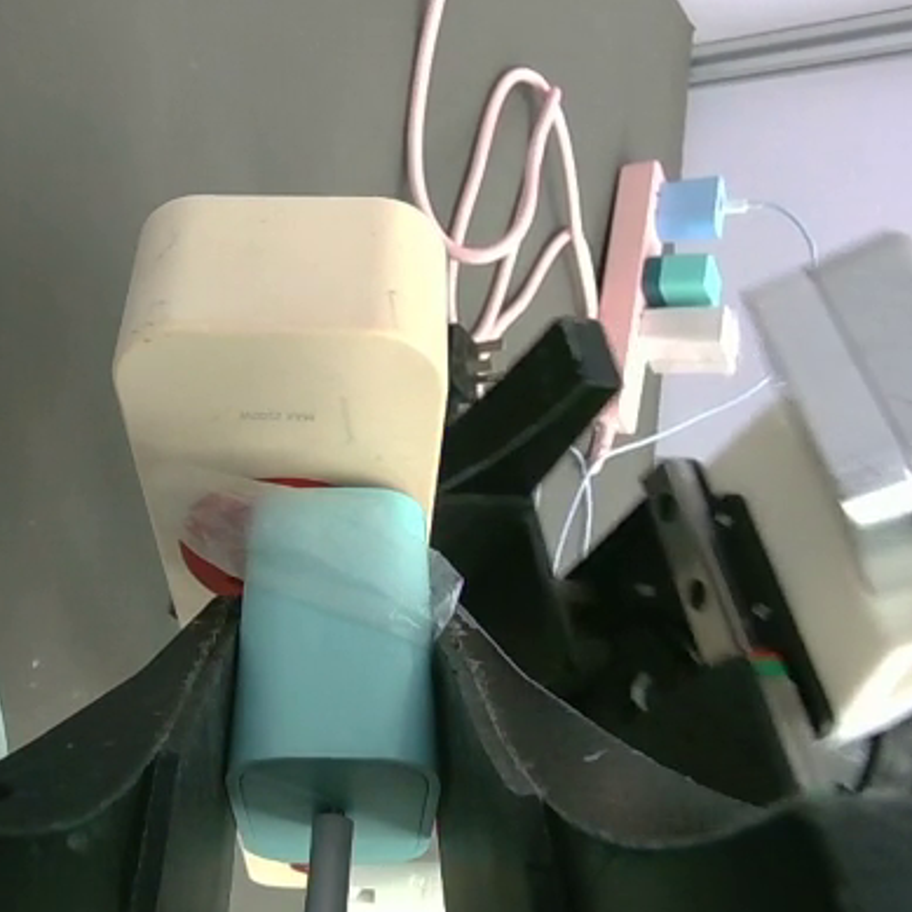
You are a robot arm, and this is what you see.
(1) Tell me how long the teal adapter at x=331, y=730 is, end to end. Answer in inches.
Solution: 1.8 in.
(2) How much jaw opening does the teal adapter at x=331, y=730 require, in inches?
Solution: 1.0 in.
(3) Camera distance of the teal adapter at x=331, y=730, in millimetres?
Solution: 118 mm.
